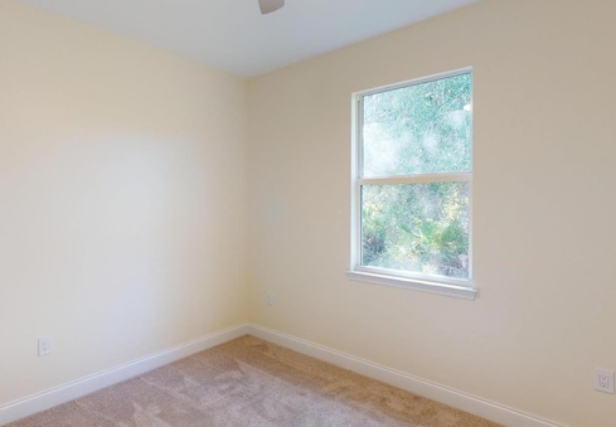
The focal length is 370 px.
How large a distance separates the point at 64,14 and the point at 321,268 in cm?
253

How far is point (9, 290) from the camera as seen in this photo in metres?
2.29

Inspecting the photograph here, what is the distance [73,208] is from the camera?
254 cm

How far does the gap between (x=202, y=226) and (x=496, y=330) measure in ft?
8.02

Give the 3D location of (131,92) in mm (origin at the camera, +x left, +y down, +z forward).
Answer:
(1330, -920, 2808)

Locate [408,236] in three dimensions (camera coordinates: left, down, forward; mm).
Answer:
(-729, 160, 2609)

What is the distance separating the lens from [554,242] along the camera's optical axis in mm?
1949

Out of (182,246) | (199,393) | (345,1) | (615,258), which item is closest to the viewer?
(615,258)

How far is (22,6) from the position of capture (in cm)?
228

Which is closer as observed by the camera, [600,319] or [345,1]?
[600,319]

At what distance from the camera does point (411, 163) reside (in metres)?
2.58

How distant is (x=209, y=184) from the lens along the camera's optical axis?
3.37m

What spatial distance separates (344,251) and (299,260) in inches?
20.2

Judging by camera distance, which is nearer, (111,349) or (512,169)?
(512,169)

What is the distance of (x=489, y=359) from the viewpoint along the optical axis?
2.19m

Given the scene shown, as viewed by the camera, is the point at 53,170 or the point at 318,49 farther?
the point at 318,49

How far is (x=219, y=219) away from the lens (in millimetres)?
3468

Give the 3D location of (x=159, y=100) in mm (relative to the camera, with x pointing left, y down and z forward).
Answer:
(1190, -917, 2976)

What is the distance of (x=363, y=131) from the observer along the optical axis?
2.86 m

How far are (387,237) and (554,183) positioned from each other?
1150 millimetres

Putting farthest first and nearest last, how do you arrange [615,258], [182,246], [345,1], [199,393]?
[182,246] > [199,393] > [345,1] > [615,258]

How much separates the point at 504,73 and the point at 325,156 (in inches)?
55.4

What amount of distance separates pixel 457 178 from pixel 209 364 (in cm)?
238
